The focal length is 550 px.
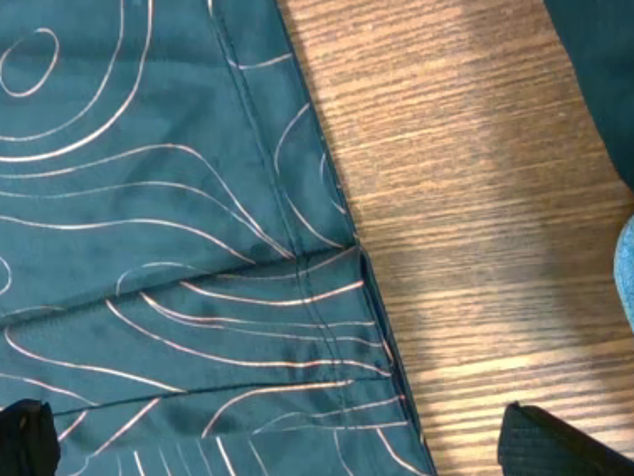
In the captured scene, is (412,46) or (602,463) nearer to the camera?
(602,463)

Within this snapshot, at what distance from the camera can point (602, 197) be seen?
6.30 inches

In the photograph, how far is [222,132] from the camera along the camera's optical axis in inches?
6.62

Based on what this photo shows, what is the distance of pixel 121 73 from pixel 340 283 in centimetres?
9.6

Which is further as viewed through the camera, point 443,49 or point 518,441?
point 443,49

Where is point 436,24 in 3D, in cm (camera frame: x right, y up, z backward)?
(3.3, 5.9, -15.2)

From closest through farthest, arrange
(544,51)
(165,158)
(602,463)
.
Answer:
(602,463) < (544,51) < (165,158)

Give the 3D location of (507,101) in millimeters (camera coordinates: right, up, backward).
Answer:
(53, 38, -156)

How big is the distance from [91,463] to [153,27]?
167 millimetres

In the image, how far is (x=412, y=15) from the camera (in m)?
0.152

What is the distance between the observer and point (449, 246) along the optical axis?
0.170 meters

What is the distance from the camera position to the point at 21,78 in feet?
0.562

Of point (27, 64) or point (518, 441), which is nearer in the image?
point (518, 441)

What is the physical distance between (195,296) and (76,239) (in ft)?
0.154

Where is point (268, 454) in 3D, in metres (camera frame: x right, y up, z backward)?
(-0.018, -0.079, -0.200)

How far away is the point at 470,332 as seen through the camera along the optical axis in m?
0.177

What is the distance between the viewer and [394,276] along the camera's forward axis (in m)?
0.175

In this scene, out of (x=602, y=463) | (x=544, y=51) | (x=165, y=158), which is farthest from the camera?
(x=165, y=158)

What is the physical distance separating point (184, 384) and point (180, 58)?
0.113 m

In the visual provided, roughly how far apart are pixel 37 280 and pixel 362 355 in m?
0.119

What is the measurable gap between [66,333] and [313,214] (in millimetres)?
105

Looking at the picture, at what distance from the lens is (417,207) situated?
168mm

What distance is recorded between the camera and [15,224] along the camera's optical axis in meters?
0.187
